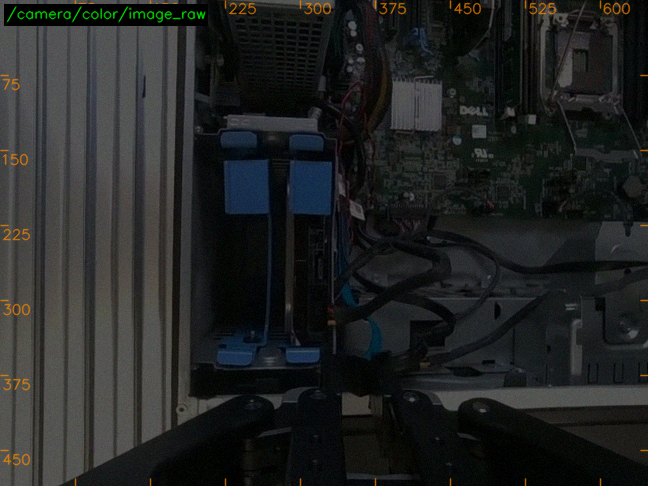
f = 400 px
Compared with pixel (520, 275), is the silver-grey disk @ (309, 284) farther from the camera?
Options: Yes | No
No
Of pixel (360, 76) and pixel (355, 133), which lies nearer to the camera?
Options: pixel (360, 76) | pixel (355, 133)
pixel (355, 133)
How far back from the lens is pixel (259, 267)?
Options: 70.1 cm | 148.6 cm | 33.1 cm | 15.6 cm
33.1 cm
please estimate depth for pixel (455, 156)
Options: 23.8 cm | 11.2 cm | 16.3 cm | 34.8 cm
34.8 cm
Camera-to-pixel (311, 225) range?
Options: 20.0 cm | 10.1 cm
20.0 cm
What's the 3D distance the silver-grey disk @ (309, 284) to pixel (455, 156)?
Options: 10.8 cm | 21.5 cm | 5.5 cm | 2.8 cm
21.5 cm
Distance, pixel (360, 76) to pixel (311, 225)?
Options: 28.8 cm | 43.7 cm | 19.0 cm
19.0 cm
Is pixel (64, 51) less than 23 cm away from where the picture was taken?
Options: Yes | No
No
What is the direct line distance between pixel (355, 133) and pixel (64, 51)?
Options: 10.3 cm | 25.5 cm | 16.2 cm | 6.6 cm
25.5 cm
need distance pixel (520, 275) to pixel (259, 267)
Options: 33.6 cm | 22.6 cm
22.6 cm
